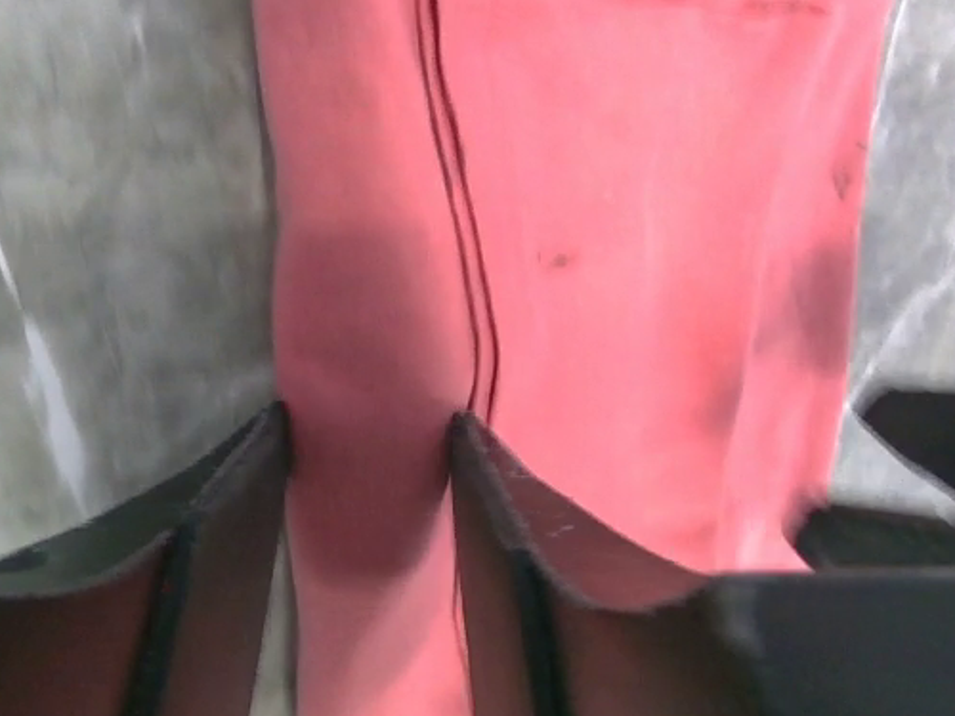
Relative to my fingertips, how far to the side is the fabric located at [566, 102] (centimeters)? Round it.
Right by 4 centimeters
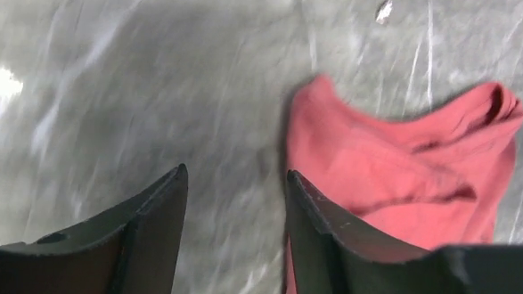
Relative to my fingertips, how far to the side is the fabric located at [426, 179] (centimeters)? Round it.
Right by 12 centimeters
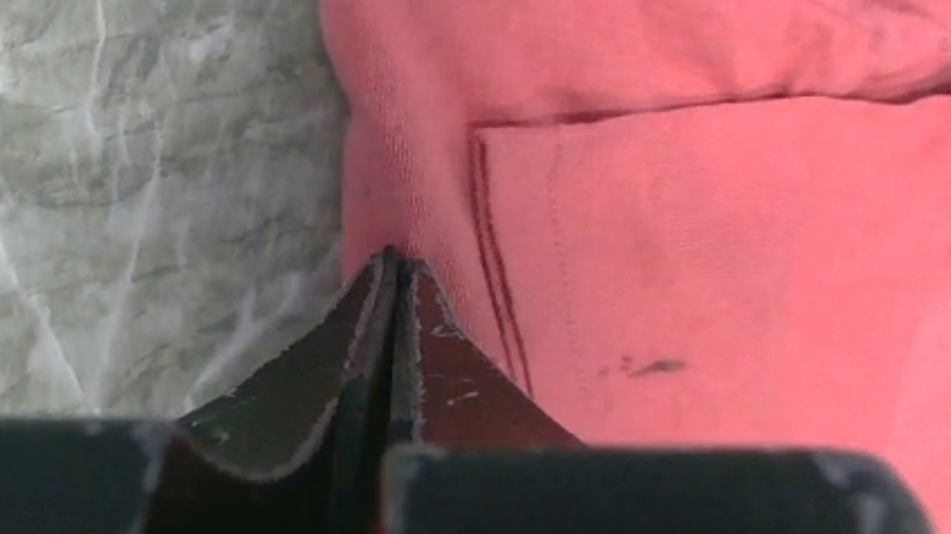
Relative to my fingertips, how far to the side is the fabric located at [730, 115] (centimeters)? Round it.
Right by 7 centimeters
